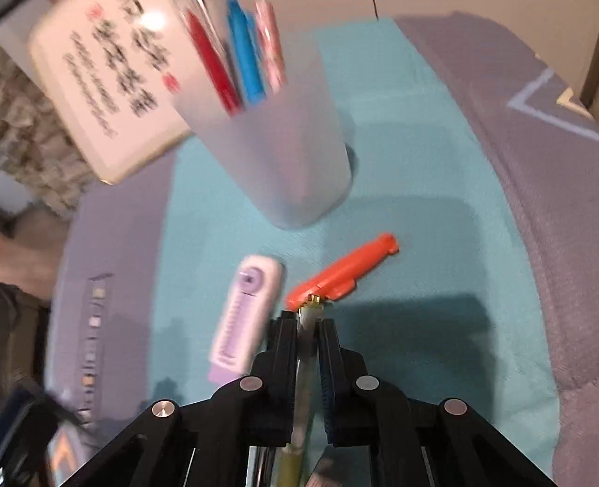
**how far away is the orange plastic pen at 342,273 from the camera in this shot
Answer in centimetres. Tell me briefly.**
It's 14.9 centimetres away.

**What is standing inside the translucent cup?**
Several pens.

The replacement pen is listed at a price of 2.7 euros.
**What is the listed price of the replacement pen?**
The replacement pen is listed at 2.7 euros.

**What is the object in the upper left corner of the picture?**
It is a cream-coloured board with rounded corners, bearing black East Asian characters and red marks.

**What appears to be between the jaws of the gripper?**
A slim, pale, pen-like object with a gold-coloured tip.

**The point at 158,171 farther than the point at 526,267 by in centimetres? Tell me briefly.**
Roughly 13.3 centimetres.

**I need the actual distance from the point at 405,192 to the point at 290,172, not the on-screen one. Answer in centimetres. Tell me briefly.**
About 7.8 centimetres apart.

